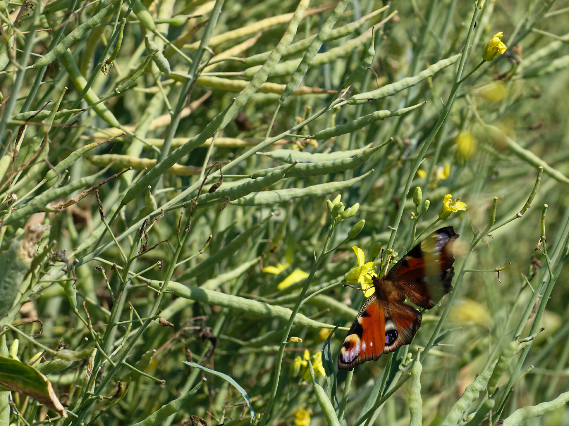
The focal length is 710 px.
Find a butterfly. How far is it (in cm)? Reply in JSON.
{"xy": [391, 295], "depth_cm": 24.8}
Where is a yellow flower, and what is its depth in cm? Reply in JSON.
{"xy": [362, 273], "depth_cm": 21.8}
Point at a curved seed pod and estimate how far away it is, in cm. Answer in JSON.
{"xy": [238, 303], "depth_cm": 23.7}
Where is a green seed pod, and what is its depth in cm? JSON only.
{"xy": [117, 42], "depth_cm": 22.1}
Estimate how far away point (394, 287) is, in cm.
25.0
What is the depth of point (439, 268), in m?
0.234
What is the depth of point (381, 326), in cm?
23.0
